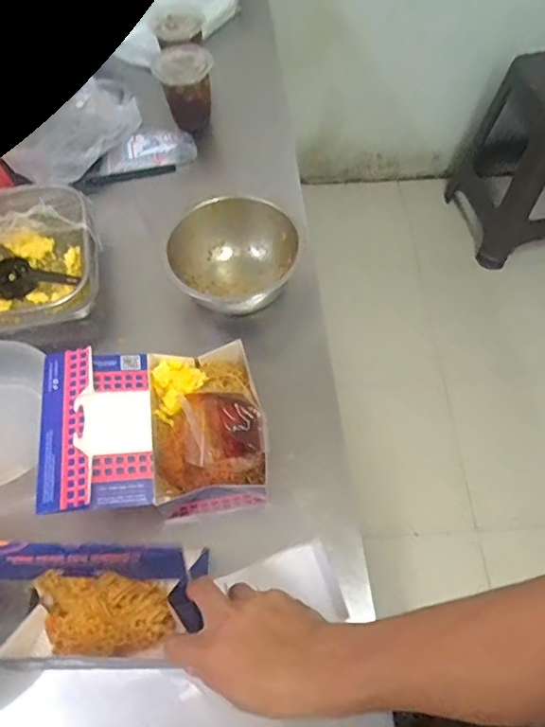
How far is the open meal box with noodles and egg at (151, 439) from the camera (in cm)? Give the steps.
Opposite edges: (40, 429), (264, 429)
Real span ≈ 23.8 cm
Apparent span = 264 − 40 = 224 px
Focal length ≈ 560 px
Depth = focal length × real span / apparent span = 560 × 23.8 / 224 = 59.5 cm
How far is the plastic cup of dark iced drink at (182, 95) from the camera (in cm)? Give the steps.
Opposite edges: (196, 44), (192, 135)
Real span ≈ 14.1 cm
Apparent span = √((196 − 192)² + (135 − 44)²) = 91 px
Depth = focal length × real span / apparent span = 560 × 14.1 / 91 = 86.8 cm
